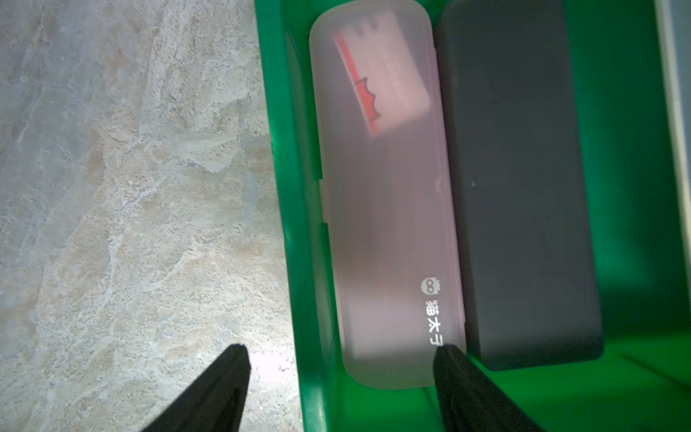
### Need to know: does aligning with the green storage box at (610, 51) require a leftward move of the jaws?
No.

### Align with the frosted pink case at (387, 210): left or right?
Right.

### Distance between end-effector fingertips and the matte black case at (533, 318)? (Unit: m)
0.111 m.

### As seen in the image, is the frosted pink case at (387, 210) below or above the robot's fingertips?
Above.

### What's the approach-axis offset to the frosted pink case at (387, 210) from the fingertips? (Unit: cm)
6.3 cm.

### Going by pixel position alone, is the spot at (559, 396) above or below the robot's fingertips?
Below.

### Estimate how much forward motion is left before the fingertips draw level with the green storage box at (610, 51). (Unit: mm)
120 mm.

